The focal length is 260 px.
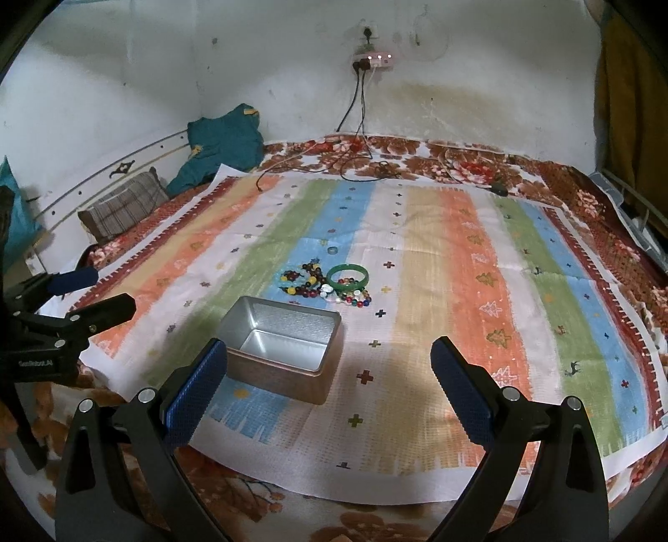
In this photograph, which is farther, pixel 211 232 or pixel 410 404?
pixel 211 232

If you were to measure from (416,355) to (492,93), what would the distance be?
1122 millimetres

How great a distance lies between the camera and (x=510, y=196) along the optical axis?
710mm

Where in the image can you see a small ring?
(332, 250)

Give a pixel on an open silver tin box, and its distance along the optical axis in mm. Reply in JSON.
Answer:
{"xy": [282, 349], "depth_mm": 337}

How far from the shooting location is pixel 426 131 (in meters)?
0.953

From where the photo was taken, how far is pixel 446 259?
0.467 m

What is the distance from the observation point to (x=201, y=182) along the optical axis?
36.31 inches

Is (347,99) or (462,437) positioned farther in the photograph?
(347,99)

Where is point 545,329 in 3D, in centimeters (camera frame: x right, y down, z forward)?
(35.1, 9.4, 31.1)

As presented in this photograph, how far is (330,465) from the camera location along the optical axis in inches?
7.79

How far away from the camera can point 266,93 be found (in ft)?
3.358

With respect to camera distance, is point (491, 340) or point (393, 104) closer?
point (491, 340)

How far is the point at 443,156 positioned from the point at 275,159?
2.341 feet

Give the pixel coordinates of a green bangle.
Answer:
(348,277)

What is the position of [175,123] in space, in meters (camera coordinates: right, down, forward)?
(-0.825, -0.778, 0.984)

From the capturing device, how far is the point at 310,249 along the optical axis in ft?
1.733

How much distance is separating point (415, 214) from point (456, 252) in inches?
6.95

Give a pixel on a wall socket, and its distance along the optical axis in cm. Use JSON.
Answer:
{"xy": [371, 58], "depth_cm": 76.5}

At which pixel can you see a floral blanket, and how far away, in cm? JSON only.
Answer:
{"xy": [417, 154], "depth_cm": 92.7}

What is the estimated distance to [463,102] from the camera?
0.813 metres

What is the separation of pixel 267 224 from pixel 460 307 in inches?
18.91
